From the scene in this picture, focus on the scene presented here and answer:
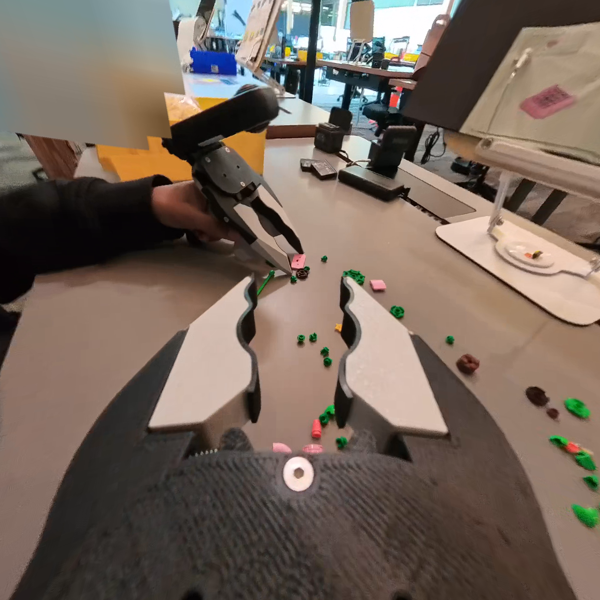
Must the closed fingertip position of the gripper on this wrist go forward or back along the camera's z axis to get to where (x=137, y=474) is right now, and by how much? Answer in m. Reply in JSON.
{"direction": "back", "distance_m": 0.100}

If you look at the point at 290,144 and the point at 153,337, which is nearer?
the point at 153,337

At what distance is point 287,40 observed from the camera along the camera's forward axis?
374.8 centimetres

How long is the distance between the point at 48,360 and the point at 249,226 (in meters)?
0.219

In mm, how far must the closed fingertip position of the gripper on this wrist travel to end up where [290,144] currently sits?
706

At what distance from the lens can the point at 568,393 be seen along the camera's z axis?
0.229 m

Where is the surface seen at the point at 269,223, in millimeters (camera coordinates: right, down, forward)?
(-41, -101, 331)

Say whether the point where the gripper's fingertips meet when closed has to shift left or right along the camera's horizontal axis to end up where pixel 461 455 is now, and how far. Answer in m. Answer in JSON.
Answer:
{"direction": "right", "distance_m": 0.036}

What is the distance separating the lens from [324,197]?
0.487 m

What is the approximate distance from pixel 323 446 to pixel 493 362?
18.9cm

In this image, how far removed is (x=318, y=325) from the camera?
266mm

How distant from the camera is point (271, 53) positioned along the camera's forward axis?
3.715 metres

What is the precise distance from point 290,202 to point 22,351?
403mm

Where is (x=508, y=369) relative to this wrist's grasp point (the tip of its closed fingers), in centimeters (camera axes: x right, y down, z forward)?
(20.2, 8.2, 9.1)

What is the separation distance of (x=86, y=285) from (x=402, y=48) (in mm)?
6702

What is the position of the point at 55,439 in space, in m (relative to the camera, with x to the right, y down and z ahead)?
(-0.175, 0.100, 0.181)

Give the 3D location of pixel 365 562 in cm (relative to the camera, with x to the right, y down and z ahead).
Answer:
(1.0, 4.1, 4.0)

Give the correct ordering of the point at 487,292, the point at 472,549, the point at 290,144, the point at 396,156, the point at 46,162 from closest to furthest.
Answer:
the point at 472,549 < the point at 487,292 < the point at 396,156 < the point at 290,144 < the point at 46,162

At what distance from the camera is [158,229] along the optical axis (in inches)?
12.13

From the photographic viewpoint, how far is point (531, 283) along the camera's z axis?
33.4 centimetres

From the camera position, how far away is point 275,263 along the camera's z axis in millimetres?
303

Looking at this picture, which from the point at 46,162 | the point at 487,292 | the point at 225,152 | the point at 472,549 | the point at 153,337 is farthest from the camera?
the point at 46,162

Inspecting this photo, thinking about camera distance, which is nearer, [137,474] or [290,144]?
[137,474]

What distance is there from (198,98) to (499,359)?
732 millimetres

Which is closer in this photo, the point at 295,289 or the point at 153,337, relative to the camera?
the point at 153,337

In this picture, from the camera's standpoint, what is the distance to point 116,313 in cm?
26.2

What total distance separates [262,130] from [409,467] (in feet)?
0.935
